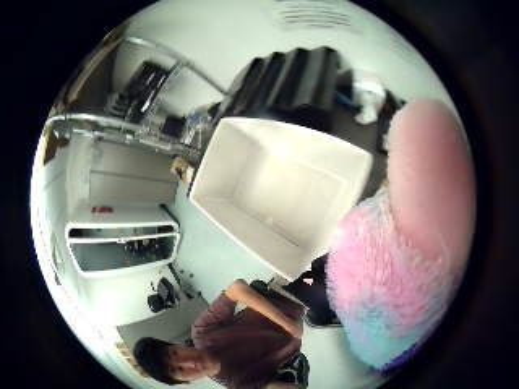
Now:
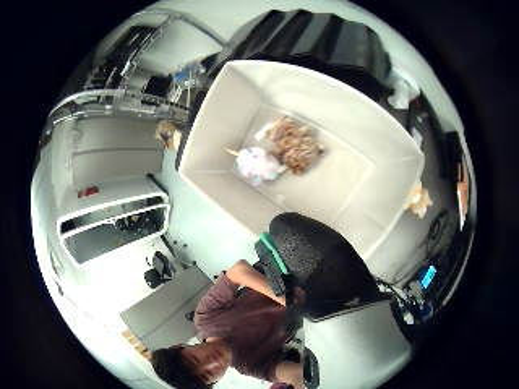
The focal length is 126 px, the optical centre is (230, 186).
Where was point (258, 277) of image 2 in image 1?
[256, 297]
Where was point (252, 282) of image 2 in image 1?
[250, 301]
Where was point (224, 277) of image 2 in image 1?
[223, 295]
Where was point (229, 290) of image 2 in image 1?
[227, 307]
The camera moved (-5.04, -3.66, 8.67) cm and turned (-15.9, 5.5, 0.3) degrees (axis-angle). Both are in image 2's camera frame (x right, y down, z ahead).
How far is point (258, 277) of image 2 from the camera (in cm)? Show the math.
Same point in image 1: (256, 297)
Lens distortion: too large to triangulate
Depth by eye: about 41.1 cm
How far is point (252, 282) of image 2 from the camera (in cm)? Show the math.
Same point in image 1: (250, 301)
Lens distortion: too large to triangulate
Depth by eye: about 40.7 cm
